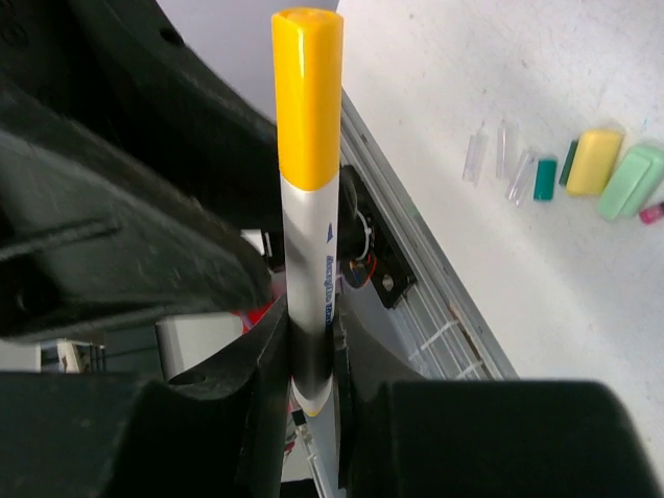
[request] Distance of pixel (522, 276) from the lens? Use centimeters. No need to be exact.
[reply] It's about 34 cm away.
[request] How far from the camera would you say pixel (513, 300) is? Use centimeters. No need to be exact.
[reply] I'd estimate 35 cm.
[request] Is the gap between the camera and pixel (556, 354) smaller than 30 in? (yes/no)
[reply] Yes.
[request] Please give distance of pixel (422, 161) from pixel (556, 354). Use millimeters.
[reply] They're about 225 mm apart.
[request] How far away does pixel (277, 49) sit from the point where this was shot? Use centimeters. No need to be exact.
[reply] It's roughly 7 cm from the lens.
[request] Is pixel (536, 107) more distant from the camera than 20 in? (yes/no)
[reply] No.
